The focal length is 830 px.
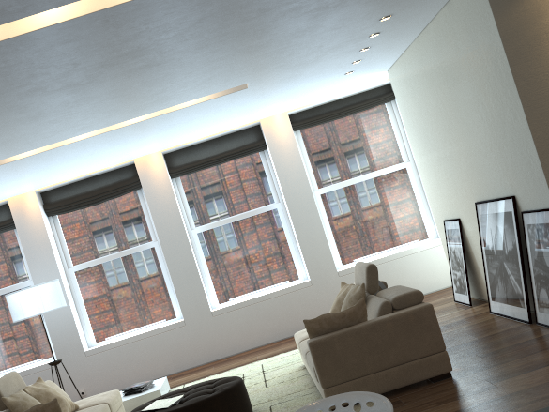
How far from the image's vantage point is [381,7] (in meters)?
7.05

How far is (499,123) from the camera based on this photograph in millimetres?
7339

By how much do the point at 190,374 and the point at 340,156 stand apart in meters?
3.77

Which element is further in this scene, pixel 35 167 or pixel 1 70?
pixel 35 167

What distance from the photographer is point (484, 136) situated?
25.7 ft

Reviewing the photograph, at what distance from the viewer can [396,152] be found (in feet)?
39.7

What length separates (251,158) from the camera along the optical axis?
12.0 meters

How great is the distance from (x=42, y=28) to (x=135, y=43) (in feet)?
3.34

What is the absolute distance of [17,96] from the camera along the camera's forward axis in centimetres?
611

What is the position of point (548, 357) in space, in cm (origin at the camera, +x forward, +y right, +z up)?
(612, 200, -110)

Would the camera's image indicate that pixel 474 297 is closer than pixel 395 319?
No

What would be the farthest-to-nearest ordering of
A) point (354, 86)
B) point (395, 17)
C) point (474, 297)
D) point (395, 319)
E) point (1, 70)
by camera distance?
point (354, 86) → point (474, 297) → point (395, 17) → point (395, 319) → point (1, 70)

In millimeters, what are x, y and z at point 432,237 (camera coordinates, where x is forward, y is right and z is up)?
(12015, 2257, -460)

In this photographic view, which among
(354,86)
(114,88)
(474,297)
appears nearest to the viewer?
(114,88)

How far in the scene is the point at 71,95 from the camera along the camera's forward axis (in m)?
6.62

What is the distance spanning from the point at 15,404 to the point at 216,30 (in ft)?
11.8

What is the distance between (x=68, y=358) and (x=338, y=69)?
214 inches

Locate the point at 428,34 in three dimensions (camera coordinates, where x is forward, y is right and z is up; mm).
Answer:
(8577, 1562, 1744)

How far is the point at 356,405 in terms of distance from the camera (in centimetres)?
632

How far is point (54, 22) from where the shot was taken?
15.8 feet

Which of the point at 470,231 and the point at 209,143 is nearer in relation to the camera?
the point at 470,231

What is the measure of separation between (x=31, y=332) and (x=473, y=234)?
6.36 metres

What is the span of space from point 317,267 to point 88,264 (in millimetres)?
3258
